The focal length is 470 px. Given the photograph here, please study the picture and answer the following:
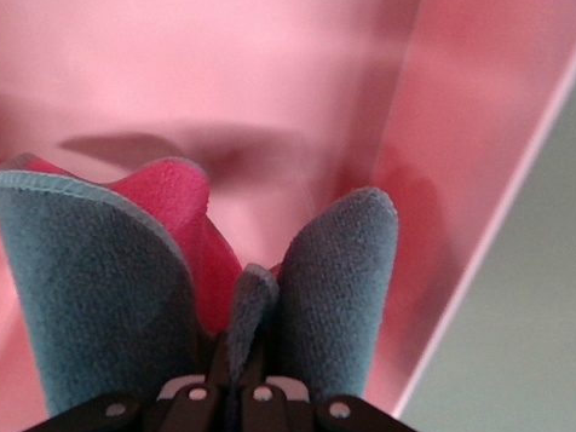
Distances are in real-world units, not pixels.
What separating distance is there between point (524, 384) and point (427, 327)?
11.28 inches

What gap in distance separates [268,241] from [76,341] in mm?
158

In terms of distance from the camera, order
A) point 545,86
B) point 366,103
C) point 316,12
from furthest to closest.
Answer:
point 366,103 → point 316,12 → point 545,86

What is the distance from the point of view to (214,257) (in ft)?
0.771

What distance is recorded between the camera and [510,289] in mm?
349

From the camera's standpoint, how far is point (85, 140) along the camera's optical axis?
23.9 cm

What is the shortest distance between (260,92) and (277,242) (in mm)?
102

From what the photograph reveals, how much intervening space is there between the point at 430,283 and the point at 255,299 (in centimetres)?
8.9

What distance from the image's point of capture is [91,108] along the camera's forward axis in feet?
0.747

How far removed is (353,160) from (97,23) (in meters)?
0.148

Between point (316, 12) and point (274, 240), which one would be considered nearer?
point (316, 12)

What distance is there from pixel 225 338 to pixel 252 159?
125mm

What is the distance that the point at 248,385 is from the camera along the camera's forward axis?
127 mm

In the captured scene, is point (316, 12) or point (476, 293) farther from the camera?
point (476, 293)

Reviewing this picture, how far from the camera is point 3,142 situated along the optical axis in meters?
0.234

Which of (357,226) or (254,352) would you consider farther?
(357,226)

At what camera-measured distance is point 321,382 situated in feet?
0.506

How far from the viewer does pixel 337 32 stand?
8.53 inches

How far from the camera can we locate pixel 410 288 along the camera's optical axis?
0.228 meters

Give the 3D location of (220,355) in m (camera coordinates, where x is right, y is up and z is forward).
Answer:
(-0.020, -0.042, 0.143)

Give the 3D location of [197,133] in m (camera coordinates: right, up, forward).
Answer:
(-0.047, 0.043, 0.243)

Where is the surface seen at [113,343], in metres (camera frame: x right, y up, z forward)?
(-0.056, -0.041, 0.151)

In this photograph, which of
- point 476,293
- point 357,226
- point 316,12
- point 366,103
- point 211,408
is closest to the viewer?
point 211,408
